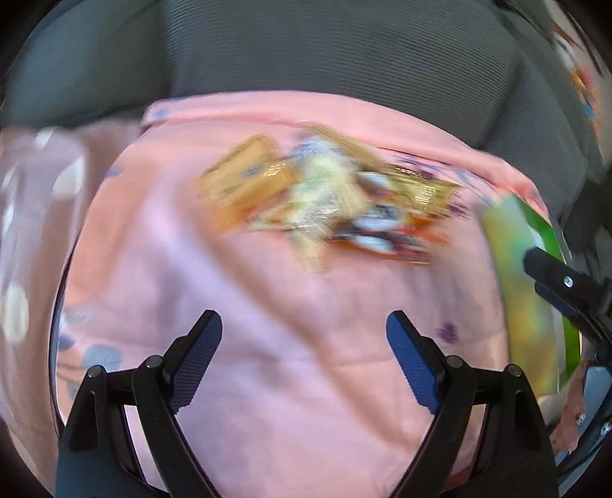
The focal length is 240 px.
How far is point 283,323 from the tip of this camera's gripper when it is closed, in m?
0.046

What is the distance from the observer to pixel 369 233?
181mm

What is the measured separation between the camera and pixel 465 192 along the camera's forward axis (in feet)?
1.007

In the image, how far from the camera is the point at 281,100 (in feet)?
0.942

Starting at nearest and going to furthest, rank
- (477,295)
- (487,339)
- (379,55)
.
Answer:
(487,339), (477,295), (379,55)

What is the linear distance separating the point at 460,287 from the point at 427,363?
7.96 inches

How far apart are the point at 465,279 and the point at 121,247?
1.203 feet

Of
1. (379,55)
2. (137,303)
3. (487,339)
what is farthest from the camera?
(379,55)

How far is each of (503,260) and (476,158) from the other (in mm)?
222

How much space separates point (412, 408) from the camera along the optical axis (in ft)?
0.489

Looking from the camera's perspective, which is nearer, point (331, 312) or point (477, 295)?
point (331, 312)

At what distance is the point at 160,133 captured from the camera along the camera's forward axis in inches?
9.70

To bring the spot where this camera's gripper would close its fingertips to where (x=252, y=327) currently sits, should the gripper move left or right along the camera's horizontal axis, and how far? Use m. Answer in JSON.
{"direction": "left", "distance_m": 0.039}

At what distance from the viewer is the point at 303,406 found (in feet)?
0.460

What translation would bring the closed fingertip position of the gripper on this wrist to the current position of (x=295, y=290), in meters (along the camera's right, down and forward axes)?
(-0.008, -0.003, 0.057)

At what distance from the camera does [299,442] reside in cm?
12.6

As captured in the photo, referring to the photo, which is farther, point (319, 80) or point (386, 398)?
point (319, 80)

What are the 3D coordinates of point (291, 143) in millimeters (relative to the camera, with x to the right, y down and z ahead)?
(-19, -139, 282)

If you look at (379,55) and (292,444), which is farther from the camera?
(379,55)

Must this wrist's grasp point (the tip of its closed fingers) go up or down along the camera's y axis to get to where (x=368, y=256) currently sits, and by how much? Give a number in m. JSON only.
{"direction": "up", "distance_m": 0.030}

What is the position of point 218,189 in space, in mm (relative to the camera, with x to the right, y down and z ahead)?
(-79, -56, 196)

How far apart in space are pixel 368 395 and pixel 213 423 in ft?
0.385

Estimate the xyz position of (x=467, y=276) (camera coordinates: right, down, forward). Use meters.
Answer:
(0.190, 0.029, 0.229)

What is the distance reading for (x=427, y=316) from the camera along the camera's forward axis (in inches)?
7.67

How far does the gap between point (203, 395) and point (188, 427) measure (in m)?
0.030

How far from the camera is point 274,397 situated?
0.463ft

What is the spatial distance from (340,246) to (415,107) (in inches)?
11.62
